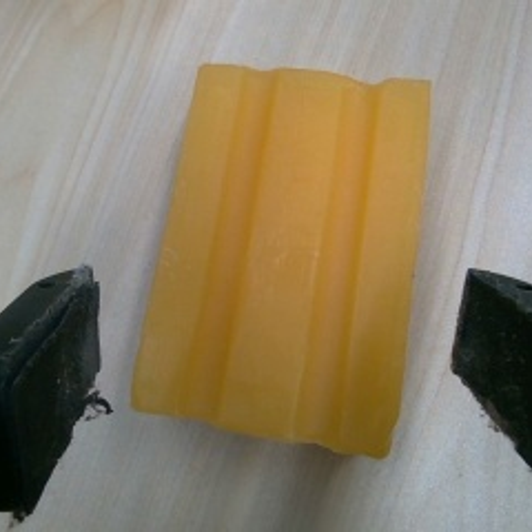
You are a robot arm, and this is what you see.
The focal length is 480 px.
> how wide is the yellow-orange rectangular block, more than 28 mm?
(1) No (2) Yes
(2)
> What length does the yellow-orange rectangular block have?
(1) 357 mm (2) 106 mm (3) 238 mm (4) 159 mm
(2)
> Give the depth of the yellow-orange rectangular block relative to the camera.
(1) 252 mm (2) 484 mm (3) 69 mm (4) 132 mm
(4)
